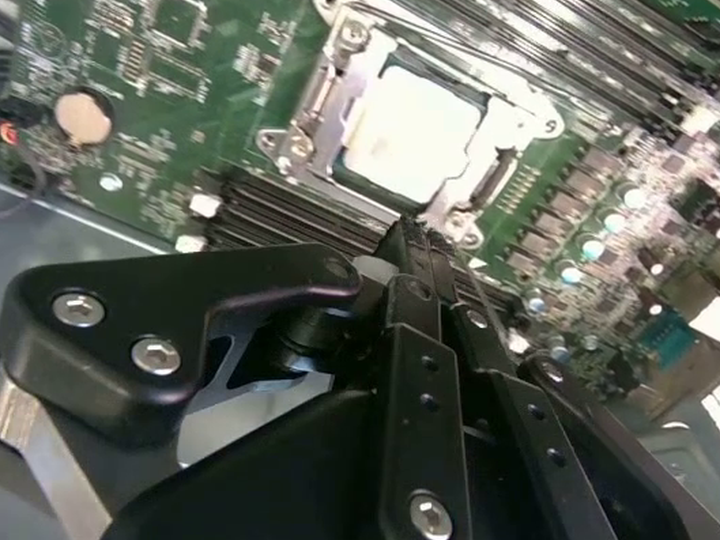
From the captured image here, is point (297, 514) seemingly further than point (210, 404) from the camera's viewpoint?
No

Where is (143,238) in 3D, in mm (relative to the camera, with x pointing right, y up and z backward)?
(-94, 14, -236)

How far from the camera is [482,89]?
0.646 feet

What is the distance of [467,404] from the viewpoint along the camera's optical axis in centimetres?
10.2

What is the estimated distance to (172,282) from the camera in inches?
3.30

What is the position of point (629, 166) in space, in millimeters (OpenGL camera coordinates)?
(108, 41, -213)

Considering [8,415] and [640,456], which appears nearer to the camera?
[8,415]

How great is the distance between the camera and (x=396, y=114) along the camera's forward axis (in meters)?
0.199

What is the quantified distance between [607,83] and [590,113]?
1.2cm

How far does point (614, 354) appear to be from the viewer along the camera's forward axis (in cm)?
26.3

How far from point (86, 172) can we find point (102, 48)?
0.051m

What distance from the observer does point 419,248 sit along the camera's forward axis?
0.147 meters

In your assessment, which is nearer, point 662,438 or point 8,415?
point 8,415

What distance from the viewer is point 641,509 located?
89mm

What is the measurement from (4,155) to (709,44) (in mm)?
269

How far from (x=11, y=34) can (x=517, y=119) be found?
0.195 m

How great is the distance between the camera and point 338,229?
231mm
